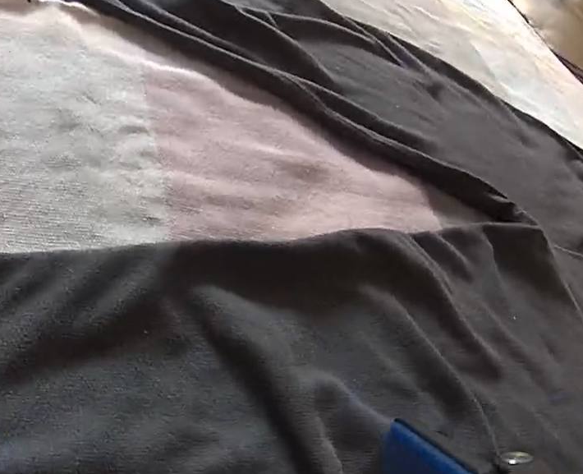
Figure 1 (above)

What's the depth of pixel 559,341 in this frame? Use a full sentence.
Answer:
Pixel 559,341 is at a depth of 350 mm.
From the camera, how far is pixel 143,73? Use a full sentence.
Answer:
The distance between the lens and pixel 143,73 is 299 mm.
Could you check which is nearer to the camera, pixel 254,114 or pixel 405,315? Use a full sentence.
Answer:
Between pixel 254,114 and pixel 405,315, the lens is nearest to pixel 405,315.
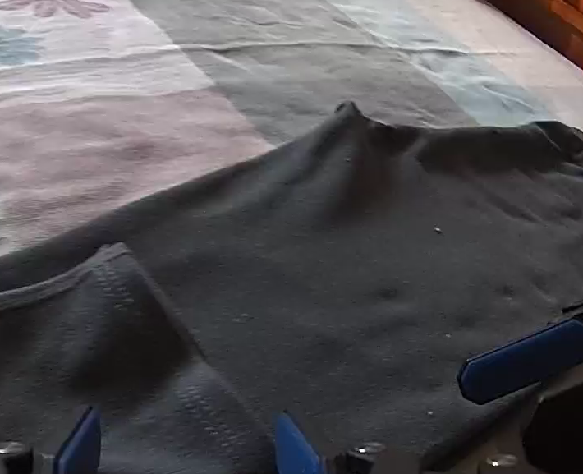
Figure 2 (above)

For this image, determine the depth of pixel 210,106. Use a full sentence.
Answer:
Pixel 210,106 lies at roughly 391 mm from the camera.
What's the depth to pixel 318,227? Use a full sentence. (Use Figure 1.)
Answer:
Judging by eye, pixel 318,227 is 292 mm from the camera.
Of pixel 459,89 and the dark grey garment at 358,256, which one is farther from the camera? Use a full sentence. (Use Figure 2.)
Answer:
Of the two, the dark grey garment at 358,256 and pixel 459,89, the farther is pixel 459,89.
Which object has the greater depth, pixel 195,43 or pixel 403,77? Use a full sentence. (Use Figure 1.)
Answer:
Depth comparison of pixel 195,43 and pixel 403,77: the farther is pixel 403,77.
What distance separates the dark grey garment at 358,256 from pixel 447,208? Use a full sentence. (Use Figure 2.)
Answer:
Going straight from the dark grey garment at 358,256 to pixel 447,208 covers 109 mm.
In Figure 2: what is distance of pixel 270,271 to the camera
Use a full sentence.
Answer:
Pixel 270,271 lies at roughly 276 mm from the camera.
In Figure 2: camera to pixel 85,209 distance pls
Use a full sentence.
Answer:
The z-distance from the camera to pixel 85,209 is 280 mm.
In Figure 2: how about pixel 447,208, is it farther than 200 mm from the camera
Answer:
Yes.
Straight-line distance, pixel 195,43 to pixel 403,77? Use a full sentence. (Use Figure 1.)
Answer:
The Euclidean distance from pixel 195,43 to pixel 403,77 measures 196 mm.
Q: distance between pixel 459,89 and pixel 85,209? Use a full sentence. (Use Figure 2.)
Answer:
From pixel 459,89 to pixel 85,209 it is 421 mm.
